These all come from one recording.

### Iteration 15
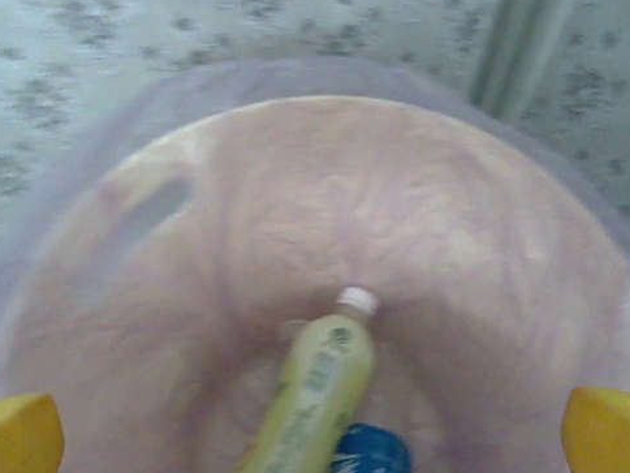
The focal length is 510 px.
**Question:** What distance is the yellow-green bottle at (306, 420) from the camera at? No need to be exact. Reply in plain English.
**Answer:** I'd estimate 35 cm.

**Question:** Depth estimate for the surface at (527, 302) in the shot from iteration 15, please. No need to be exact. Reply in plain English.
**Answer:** It's roughly 28 cm from the lens.


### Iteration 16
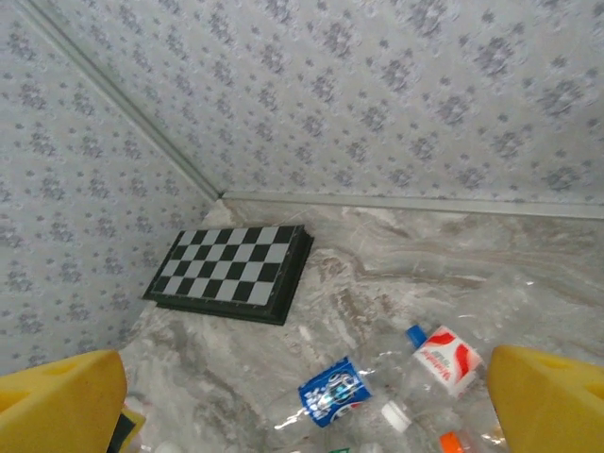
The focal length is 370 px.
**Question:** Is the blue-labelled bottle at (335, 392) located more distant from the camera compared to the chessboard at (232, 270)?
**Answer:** no


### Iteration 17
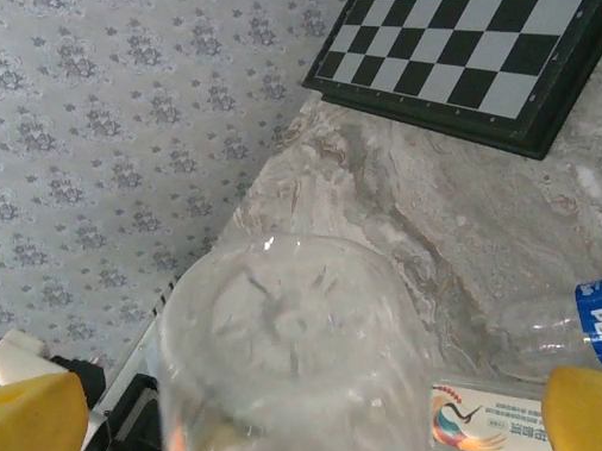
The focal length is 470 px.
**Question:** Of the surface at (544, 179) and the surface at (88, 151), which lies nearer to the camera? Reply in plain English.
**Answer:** The nearer one is the surface at (544, 179).

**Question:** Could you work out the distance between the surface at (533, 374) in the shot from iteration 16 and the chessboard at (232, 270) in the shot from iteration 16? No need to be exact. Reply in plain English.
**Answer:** Close to 65 cm.

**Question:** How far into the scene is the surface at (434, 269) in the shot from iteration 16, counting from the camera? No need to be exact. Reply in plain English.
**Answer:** Roughly 54 cm.

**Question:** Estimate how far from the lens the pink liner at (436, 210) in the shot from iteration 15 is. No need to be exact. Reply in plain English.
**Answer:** I'd say 31 cm.

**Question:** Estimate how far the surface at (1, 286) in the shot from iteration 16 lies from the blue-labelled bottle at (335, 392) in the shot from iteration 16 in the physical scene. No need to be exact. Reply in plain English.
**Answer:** Looks like 64 cm.

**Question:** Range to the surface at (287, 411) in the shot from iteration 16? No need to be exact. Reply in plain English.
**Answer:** The depth is 51 cm.

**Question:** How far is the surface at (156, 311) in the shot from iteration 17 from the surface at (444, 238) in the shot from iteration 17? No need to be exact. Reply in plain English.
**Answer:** Around 58 cm, point to point.

